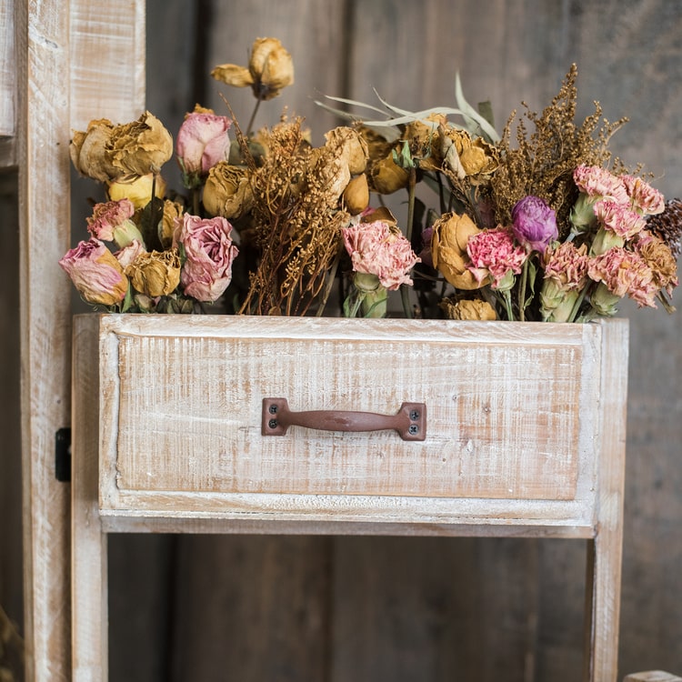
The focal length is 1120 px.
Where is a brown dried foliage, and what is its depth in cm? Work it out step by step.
Position in the image: (293, 224)
Edges: (289, 315), (296, 120)
Apparent size = sqrt((296 - 289)^2 + (315 - 120)^2) = 195 px
Physical size: about 13.6 cm
Depth = focal length * physical size / apparent size = 1120 * 13.6 / 195 = 78.1 cm
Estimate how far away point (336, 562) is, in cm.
111.9
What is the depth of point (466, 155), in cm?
77.2
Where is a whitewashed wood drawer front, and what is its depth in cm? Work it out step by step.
Position in the image: (347, 365)
Edges: (93, 410), (602, 424)
Apparent size = sqrt((602 - 93)^2 + (424 - 410)^2) = 509 px
Physical size: about 33.7 cm
Depth = focal length * physical size / apparent size = 1120 * 33.7 / 509 = 74.2 cm
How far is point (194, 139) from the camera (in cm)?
80.3
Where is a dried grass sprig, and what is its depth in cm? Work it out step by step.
Position in the image: (550, 153)
Edges: (497, 220), (596, 102)
Apparent size = sqrt((596 - 497)^2 + (220 - 102)^2) = 154 px
Physical size: about 10.7 cm
Depth = focal length * physical size / apparent size = 1120 * 10.7 / 154 = 77.8 cm
